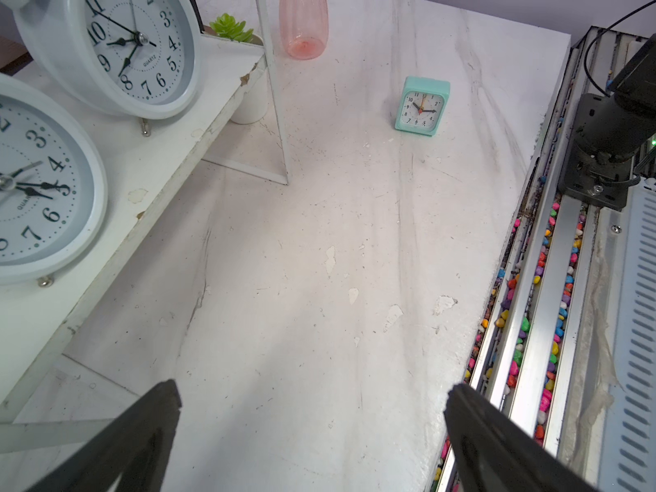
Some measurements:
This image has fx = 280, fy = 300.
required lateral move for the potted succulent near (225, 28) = left
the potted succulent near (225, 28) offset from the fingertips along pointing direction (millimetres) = 368
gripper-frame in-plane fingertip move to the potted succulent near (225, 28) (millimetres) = left 115 and up 159
